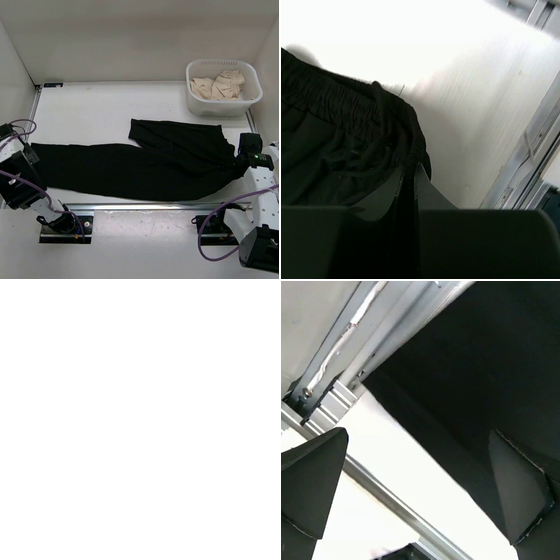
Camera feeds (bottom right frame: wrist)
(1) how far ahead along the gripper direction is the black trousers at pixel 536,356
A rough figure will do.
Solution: 5 centimeters
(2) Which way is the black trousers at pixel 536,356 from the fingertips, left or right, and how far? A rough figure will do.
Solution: right: 7 centimeters
